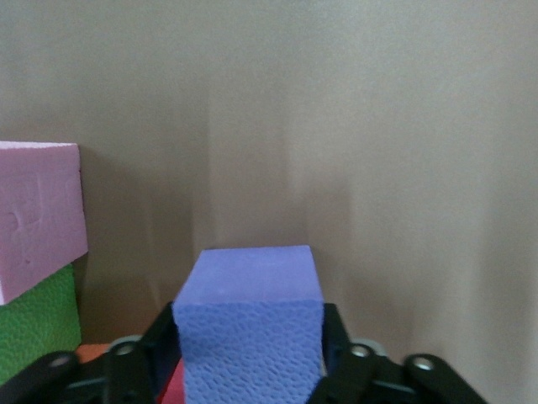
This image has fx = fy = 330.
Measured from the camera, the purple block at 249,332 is thirteen centimetres away.
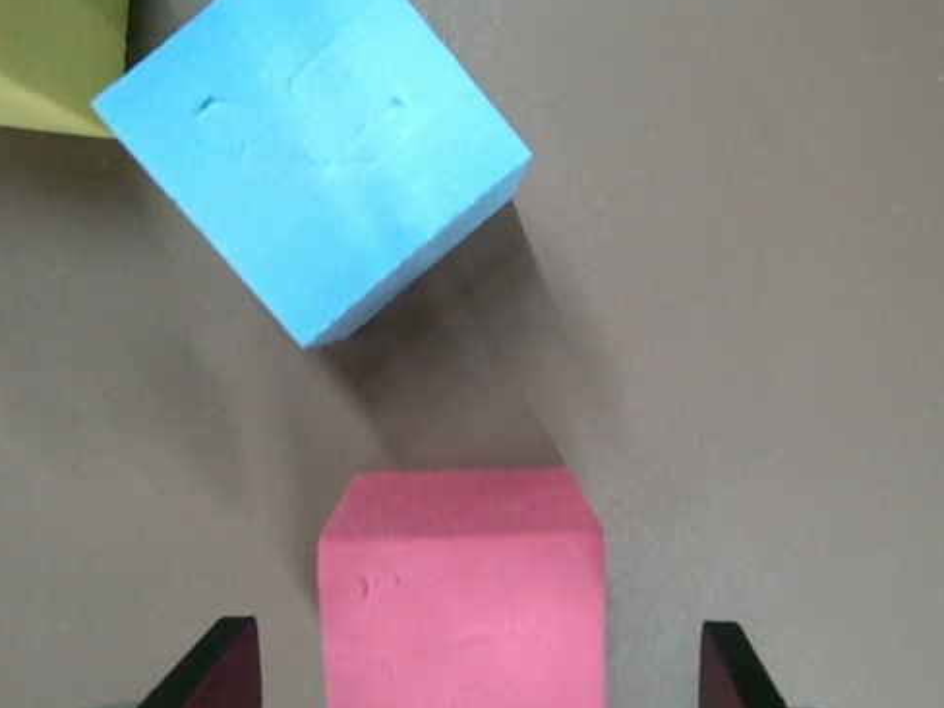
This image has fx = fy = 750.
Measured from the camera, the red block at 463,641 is sixteen centimetres away.
